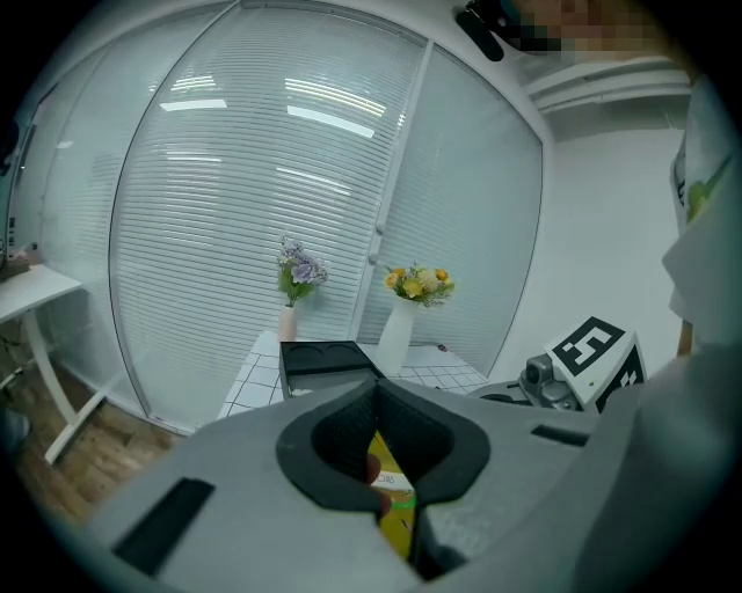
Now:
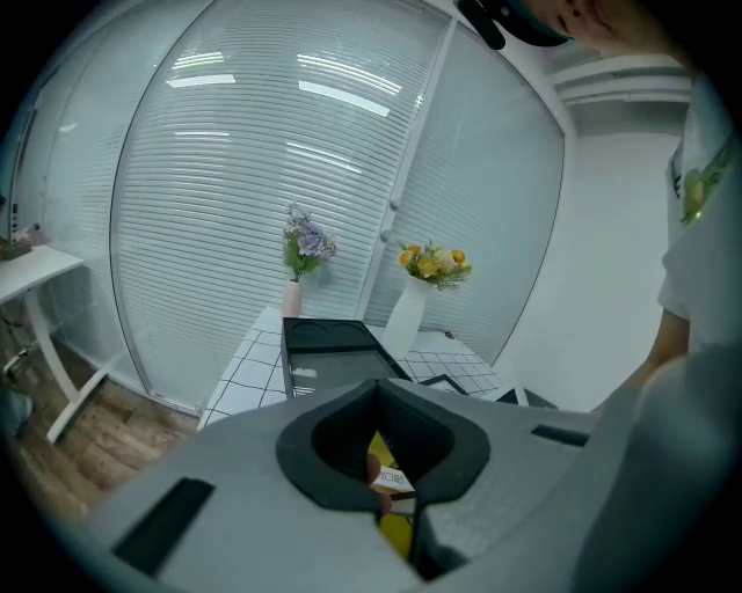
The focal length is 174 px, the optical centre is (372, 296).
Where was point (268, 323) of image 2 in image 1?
[266, 347]
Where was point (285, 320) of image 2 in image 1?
[282, 344]
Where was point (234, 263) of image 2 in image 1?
[232, 290]
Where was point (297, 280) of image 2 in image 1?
[292, 305]
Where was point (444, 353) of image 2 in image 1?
[437, 366]
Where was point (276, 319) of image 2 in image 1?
[273, 342]
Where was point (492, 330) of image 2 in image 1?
[484, 339]
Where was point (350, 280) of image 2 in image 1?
[342, 302]
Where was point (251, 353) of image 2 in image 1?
[251, 376]
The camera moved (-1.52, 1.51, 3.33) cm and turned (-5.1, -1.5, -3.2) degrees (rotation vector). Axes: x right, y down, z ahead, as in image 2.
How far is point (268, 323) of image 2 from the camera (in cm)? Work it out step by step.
Match in image 1: (266, 347)
Lens distortion: too large to triangulate
Depth by eye ≈ 45.7 cm
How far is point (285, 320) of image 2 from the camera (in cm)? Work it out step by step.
Match in image 1: (282, 344)
Lens distortion: too large to triangulate
Depth by eye ≈ 36.2 cm
